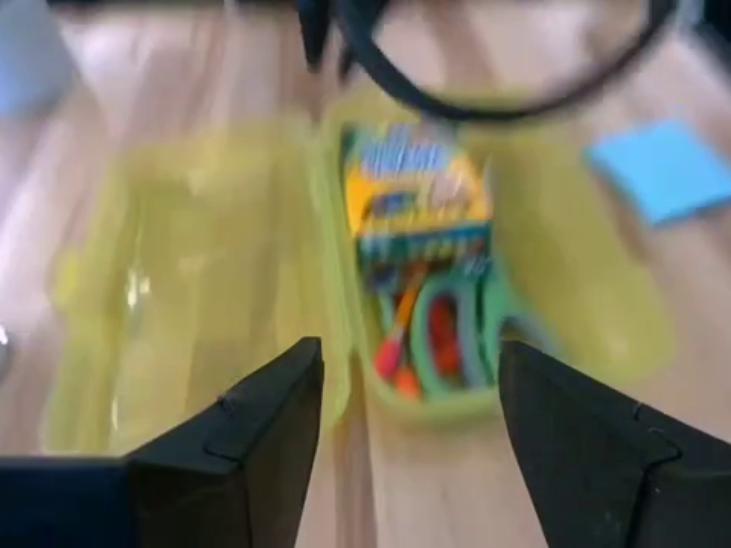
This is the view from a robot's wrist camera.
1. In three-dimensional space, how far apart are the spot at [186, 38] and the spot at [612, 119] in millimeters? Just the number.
375
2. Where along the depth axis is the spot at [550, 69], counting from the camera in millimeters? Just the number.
406
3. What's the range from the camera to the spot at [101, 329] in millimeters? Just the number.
266
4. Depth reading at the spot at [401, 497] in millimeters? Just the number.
210
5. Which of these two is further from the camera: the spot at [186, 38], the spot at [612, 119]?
spot at [186, 38]
